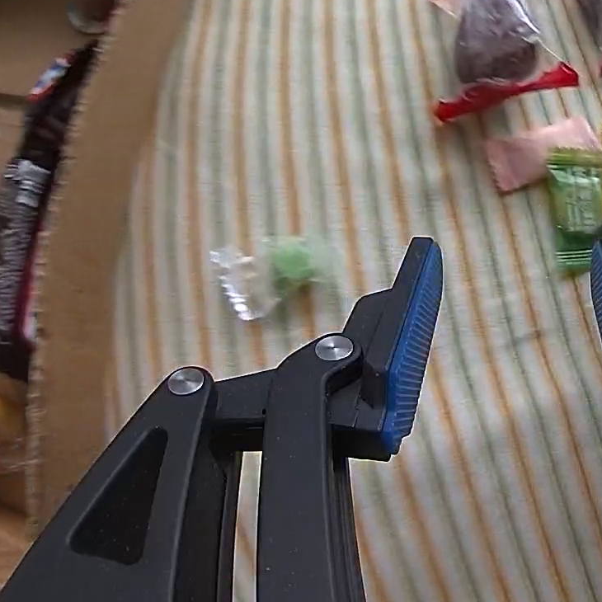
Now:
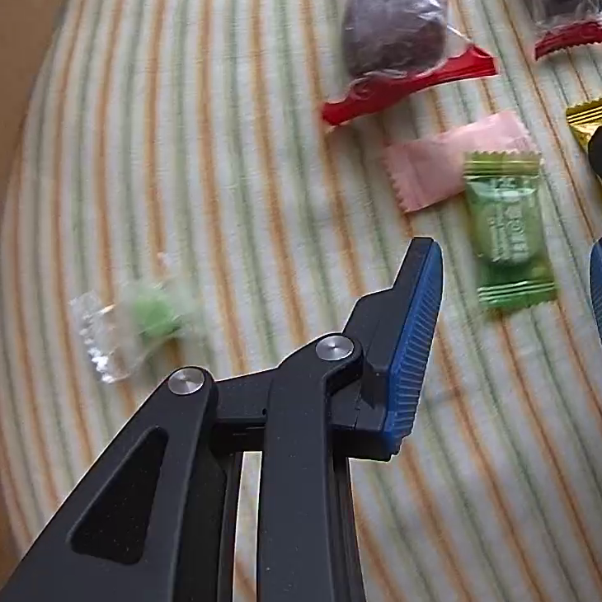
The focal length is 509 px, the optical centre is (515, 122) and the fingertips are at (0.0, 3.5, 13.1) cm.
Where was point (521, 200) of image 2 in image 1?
[590, 186]
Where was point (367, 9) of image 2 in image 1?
[478, 30]
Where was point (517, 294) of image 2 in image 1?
[585, 259]
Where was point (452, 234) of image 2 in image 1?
[536, 210]
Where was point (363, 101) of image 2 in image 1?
[469, 103]
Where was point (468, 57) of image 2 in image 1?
[559, 72]
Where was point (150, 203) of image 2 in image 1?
[286, 175]
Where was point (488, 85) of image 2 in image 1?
[563, 95]
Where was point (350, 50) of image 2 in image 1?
[463, 61]
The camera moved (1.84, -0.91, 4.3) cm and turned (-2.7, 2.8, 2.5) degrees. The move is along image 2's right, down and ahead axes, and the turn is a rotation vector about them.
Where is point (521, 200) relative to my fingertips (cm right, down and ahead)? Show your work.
In image 1: (590, 186)
Lens distortion: small
Without the rotation = (590, 186) rotated by (2.7, -2.8, -2.5) degrees = (567, 159)
Shift in x = 567 - 521 = 46 px
Pixels from centre = 567 - 515 = 52 px
Depth = (focal length * move right - pixels from centre * move ahead) / shift = (509 * 1.84 - 52 * 4.3) / 46 = (936.56 - 223.6) / 46 = 712.96 / 46 = 15.5 cm
Right of the camera = (x - centre x) * depth / focal length = (521 - 515) * 15.5 / 509 = 0.2 cm
Down from the camera = (y - centre y) * depth / focal length = (200 - 122) * 15.5 / 509 = 2.4 cm
From the fingertips = (right, down, depth) - fingertips = (0.2, 2.4, 15.5) - (0.0, 3.5, 13.1) = (0.2, -1.1, 2.4) cm
Between the fingers? no
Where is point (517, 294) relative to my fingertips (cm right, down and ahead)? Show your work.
In image 1: (585, 259)
Lens distortion: small
Without the rotation = (585, 259) rotated by (2.7, -2.8, -2.5) degrees = (564, 230)
Shift in y = 230 - 294 = -64 px
Pixels from centre = 230 - 122 = 108 px
Depth = (focal length * move down - pixels from centre * move ahead) / shift = (509 * (-0.91) - 108 * 4.3) / (-64) = (-463.19 - 464.4) / (-64) = -927.59 / (-64) = 14.5 cm
Right of the camera ≈ 0.0 cm
Down from the camera ≈ 5.1 cm
From the fingertips = (right, down, depth) - fingertips = (0.0, 5.1, 14.5) - (0.0, 3.5, 13.1) = (0.0, 1.6, 1.4) cm
Between the fingers? no
